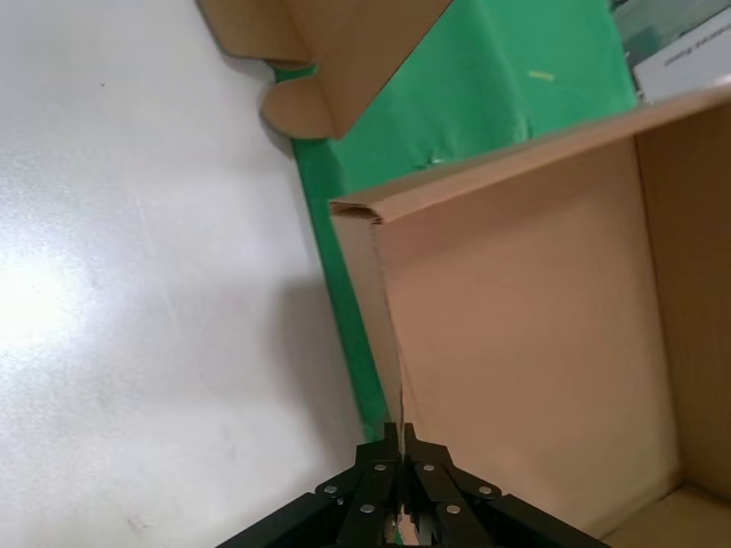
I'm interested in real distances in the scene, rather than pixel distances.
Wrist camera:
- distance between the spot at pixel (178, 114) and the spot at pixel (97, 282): 101 millimetres
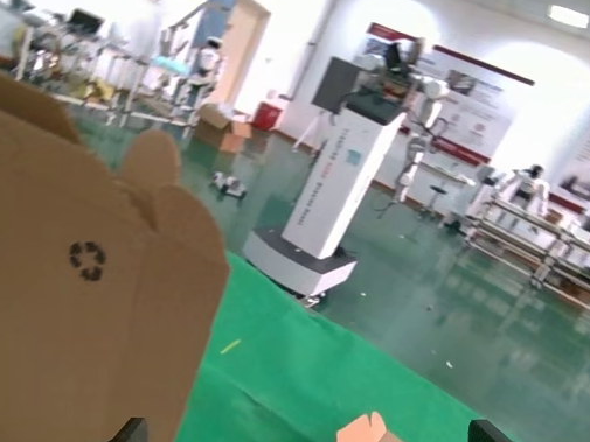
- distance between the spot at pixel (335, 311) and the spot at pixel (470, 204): 4022 millimetres
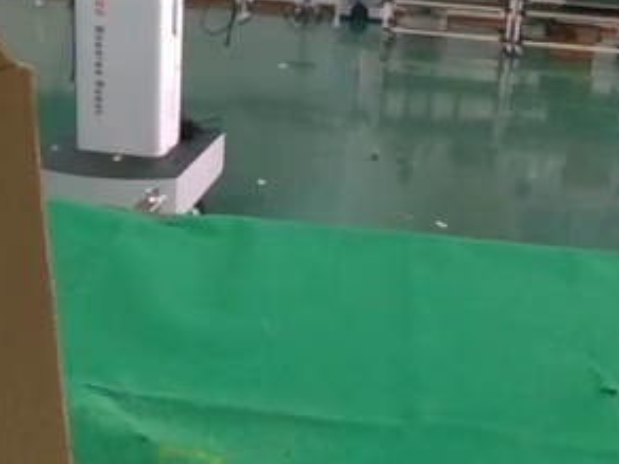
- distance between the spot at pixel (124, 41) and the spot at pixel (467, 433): 2055 millimetres
